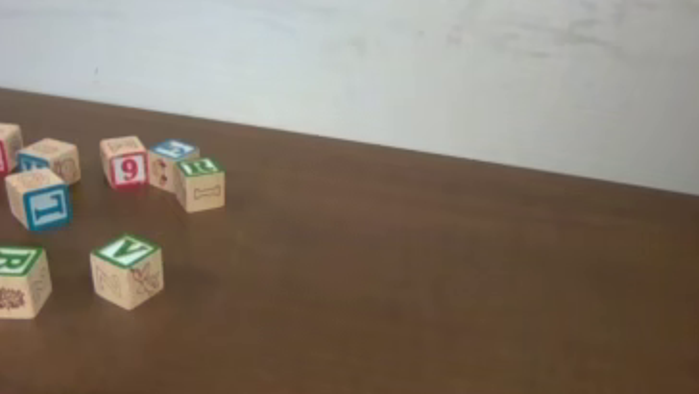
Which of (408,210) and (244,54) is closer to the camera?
(408,210)

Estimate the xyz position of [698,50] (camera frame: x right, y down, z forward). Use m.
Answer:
(0.314, -0.131, 0.546)

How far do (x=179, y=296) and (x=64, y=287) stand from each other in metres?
0.071

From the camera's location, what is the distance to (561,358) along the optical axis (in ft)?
1.234

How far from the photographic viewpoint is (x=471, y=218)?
1.716 ft

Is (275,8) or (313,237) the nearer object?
(313,237)

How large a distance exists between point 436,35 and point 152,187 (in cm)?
28.7

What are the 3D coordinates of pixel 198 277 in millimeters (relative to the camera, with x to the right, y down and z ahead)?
(-99, 53, 414)

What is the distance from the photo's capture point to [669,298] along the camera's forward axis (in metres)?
0.442

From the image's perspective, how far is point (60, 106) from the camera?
646 mm

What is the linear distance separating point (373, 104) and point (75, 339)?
36.3 cm

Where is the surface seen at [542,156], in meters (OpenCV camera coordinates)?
(0.194, -0.040, 0.618)

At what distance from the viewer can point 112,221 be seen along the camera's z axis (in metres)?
0.464

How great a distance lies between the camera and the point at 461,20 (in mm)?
567

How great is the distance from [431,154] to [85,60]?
0.364 m

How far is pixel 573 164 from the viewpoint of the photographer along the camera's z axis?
0.616 m

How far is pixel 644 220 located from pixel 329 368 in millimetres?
350

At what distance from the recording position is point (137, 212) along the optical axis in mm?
478

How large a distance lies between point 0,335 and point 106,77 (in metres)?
0.364

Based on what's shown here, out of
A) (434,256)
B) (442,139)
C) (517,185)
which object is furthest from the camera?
(442,139)

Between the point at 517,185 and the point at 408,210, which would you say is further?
the point at 517,185

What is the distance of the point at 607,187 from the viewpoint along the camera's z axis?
1.989 ft

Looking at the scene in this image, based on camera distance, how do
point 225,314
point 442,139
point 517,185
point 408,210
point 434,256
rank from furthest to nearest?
point 442,139 → point 517,185 → point 408,210 → point 434,256 → point 225,314
